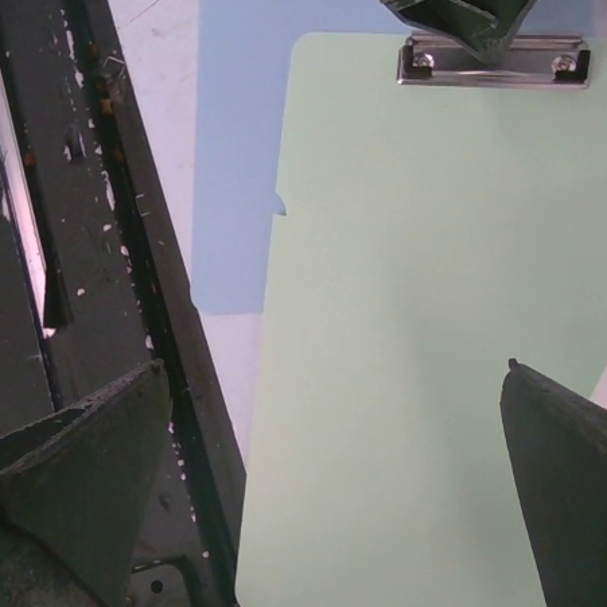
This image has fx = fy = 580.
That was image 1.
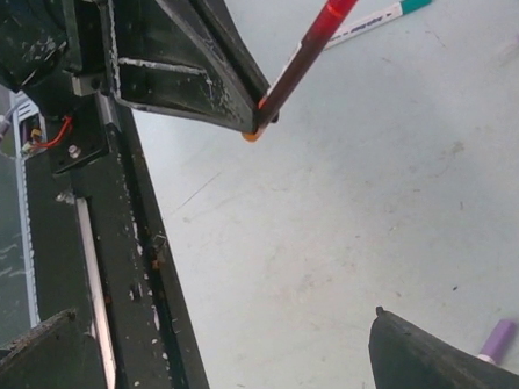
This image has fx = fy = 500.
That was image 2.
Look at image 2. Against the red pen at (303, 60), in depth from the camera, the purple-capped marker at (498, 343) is farther.
